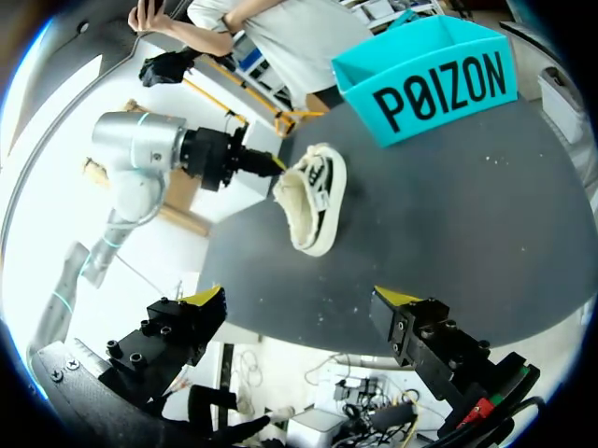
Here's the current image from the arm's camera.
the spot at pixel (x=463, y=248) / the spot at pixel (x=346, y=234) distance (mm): 211
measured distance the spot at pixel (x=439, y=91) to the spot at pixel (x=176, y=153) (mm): 463
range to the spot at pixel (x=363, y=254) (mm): 315
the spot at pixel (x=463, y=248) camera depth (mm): 199
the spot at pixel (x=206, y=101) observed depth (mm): 1819
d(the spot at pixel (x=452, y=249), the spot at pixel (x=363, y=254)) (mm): 150
